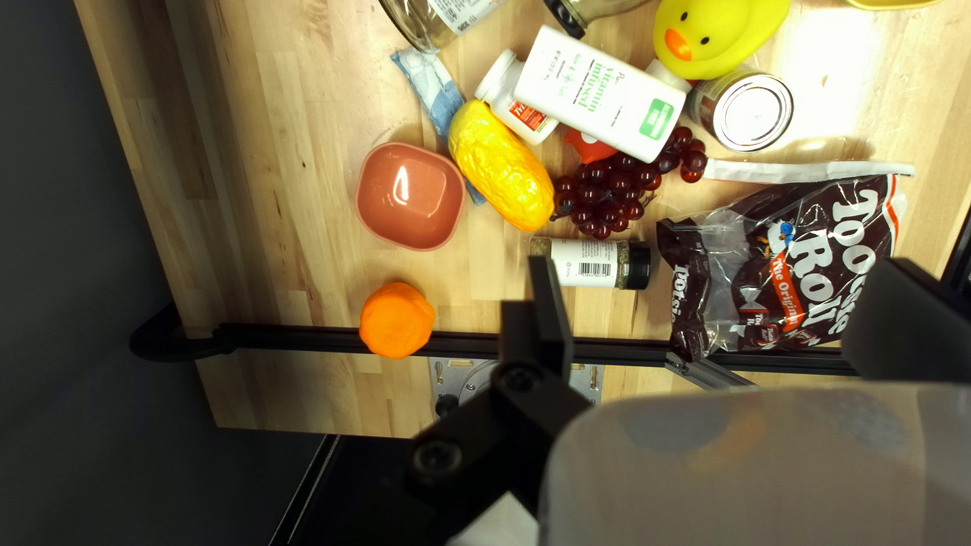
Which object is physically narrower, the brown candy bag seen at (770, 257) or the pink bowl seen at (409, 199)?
The pink bowl
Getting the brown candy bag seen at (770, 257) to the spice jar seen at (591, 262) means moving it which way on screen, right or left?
Left
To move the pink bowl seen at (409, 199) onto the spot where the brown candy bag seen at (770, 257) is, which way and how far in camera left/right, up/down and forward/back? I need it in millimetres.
303 millimeters to the right; 55 millimeters down; 57 millimeters back
